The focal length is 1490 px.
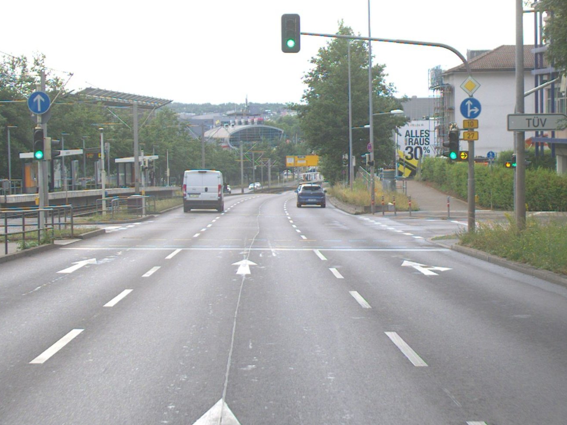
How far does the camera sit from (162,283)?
2203 centimetres

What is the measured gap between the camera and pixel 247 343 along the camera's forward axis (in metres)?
14.1

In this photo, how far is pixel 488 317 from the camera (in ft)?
55.9

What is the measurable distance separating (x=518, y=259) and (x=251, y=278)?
21.7 feet

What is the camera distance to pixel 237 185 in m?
77.5

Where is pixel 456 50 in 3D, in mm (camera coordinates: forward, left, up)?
(40565, -4716, 4398)

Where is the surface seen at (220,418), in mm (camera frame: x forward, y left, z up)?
(9667, 412, -1330)

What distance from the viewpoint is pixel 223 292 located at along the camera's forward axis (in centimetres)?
2041

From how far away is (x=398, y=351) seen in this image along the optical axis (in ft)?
45.0

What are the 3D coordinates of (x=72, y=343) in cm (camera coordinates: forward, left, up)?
(1396, 198, -122)

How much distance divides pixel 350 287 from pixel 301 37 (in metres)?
19.6

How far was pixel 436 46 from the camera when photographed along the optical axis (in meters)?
40.6

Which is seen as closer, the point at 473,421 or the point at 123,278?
the point at 473,421

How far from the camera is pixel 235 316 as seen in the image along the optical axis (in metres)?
16.8

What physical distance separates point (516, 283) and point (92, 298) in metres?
6.85

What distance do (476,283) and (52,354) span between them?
1070cm

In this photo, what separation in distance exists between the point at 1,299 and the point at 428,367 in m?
8.02

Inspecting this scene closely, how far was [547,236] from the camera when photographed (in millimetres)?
28605

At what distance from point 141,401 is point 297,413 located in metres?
1.16
